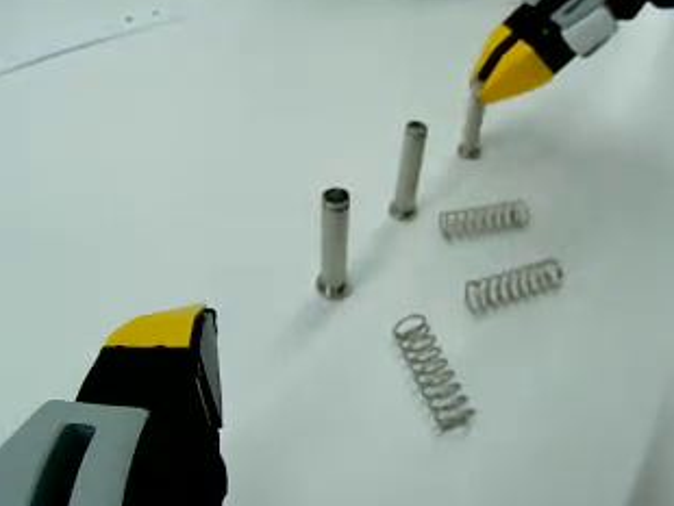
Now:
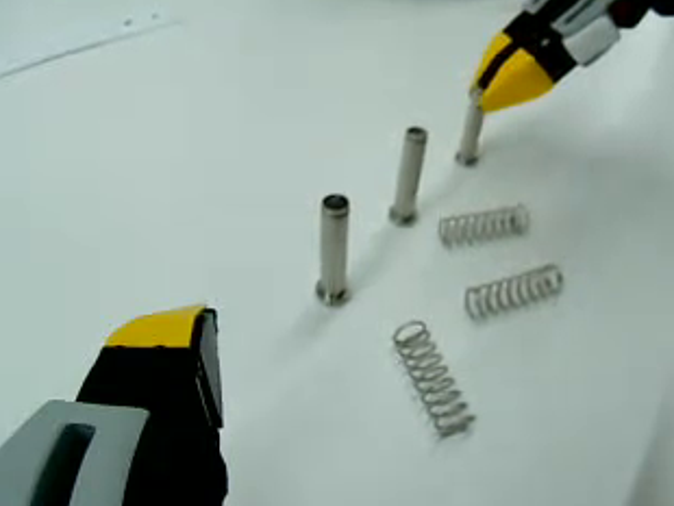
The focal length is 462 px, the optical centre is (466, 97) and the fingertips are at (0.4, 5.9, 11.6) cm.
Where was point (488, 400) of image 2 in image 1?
[487, 395]
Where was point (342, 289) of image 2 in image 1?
[343, 283]
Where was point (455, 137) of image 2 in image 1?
[456, 130]
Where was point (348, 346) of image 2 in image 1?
[349, 341]
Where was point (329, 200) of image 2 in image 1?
[330, 194]
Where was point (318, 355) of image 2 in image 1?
[319, 349]
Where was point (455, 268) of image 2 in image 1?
[456, 262]
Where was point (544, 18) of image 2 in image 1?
[543, 10]
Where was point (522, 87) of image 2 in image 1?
[522, 79]
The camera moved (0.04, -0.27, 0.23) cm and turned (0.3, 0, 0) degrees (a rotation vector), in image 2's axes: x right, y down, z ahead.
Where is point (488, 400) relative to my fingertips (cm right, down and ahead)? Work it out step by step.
Same point in image 1: (487, 395)
Lens distortion: too large to triangulate
Depth ~ 16.6 cm
Right of the camera ~ 0.9 cm
Down from the camera ~ 12.9 cm
Offset = (right, down, depth) - fingertips = (0.9, 12.9, 16.6) - (0.4, 5.9, 11.6) = (0.5, 7.0, 5.0) cm
Between the fingers? no
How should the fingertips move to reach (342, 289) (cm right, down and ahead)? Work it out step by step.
Same point in image 1: (343, 283)
Lens distortion: too large to triangulate
Depth ~ 19.7 cm
Right of the camera ~ -5.8 cm
Down from the camera ~ 9.0 cm
Offset = (right, down, depth) - fingertips = (-5.8, 9.0, 19.7) - (0.4, 5.9, 11.6) = (-6.2, 3.1, 8.1) cm
Between the fingers? no
